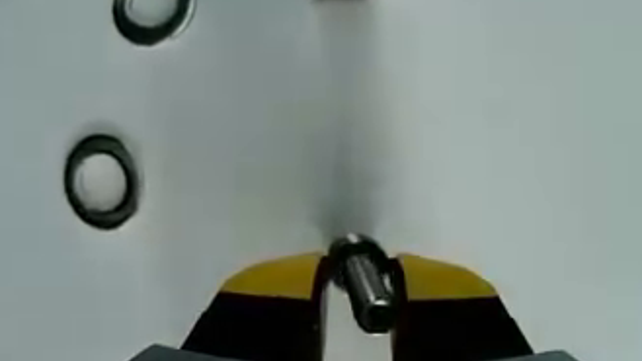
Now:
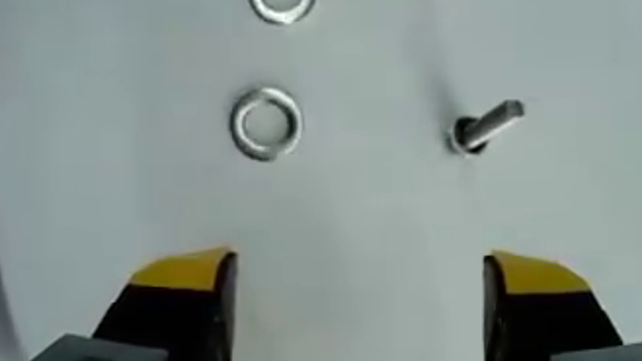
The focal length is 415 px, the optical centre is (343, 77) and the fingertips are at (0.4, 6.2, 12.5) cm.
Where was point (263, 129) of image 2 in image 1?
[99, 190]
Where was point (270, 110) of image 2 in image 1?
[108, 166]
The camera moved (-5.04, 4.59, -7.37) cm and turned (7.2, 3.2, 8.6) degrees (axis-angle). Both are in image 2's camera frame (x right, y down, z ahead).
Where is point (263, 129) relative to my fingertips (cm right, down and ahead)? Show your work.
Same point in image 1: (99, 190)
Lens distortion: too large to triangulate
Depth ~ 19.3 cm
Right of the camera = (x - centre x) * depth / focal length = (263 - 343) * 19.3 / 415 = -3.7 cm
Down from the camera = (y - centre y) * depth / focal length = (129 - 77) * 19.3 / 415 = 2.4 cm
From the fingertips = (right, down, depth) - fingertips = (-3.7, 2.4, 19.3) - (0.4, 6.2, 12.5) = (-4.1, -3.8, 6.8) cm
Between the fingers? no
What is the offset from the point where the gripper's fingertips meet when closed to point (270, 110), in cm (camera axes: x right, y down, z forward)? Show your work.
Same point in image 1: (108, 166)
Lens distortion: too large to triangulate
Depth ~ 19.7 cm
Right of the camera = (x - centre x) * depth / focal length = (270 - 343) * 19.7 / 415 = -3.5 cm
Down from the camera = (y - centre y) * depth / focal length = (110 - 77) * 19.7 / 415 = 1.6 cm
From the fingertips = (right, down, depth) - fingertips = (-3.5, 1.6, 19.7) - (0.4, 6.2, 12.5) = (-3.9, -4.6, 7.2) cm
Between the fingers? no
